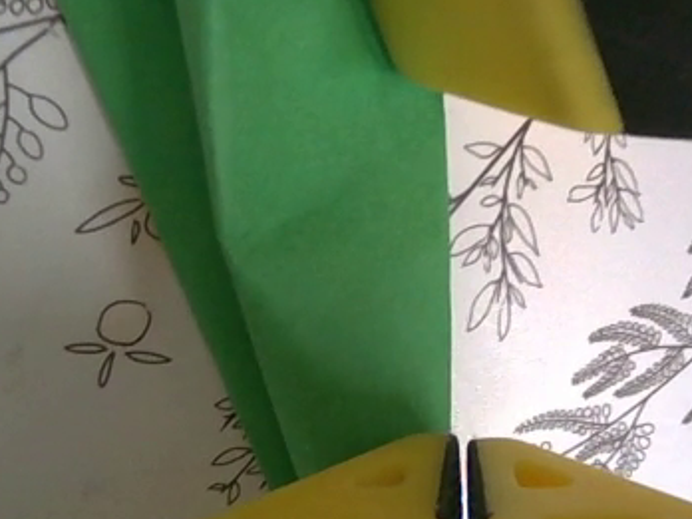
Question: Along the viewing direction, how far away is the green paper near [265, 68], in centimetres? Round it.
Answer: 9 cm

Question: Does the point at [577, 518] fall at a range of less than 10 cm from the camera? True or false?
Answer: true

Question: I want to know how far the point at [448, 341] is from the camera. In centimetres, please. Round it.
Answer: 11 cm

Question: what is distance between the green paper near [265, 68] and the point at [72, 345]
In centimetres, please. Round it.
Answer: 4 cm

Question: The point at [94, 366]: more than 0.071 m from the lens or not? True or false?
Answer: true

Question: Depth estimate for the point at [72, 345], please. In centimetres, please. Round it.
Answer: 10 cm

